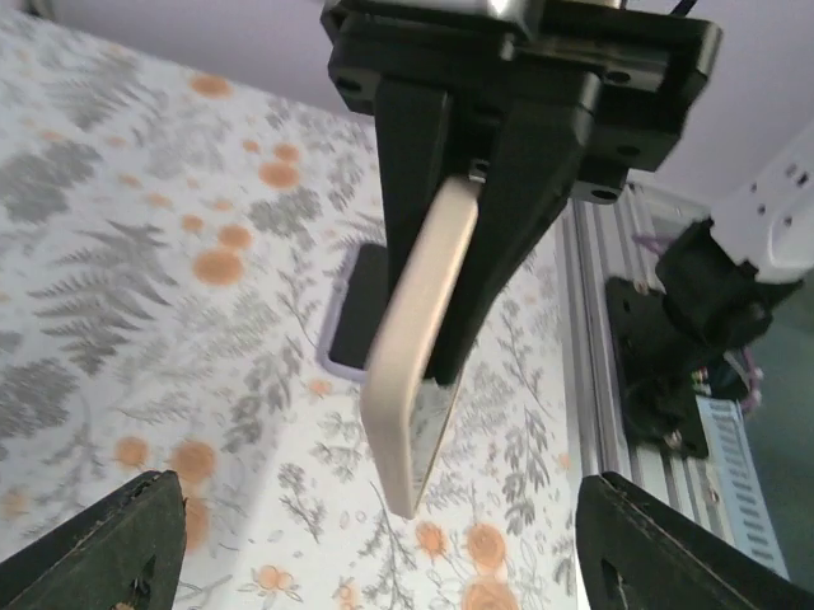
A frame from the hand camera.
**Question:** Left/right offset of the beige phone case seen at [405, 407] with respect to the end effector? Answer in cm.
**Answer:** 0.5 centimeters to the right.

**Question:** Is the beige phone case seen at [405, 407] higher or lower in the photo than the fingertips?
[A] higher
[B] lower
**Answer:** A

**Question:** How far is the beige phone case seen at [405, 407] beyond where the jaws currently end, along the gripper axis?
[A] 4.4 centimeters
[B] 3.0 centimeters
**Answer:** B

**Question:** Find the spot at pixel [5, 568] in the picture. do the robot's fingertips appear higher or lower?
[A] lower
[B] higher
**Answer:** B

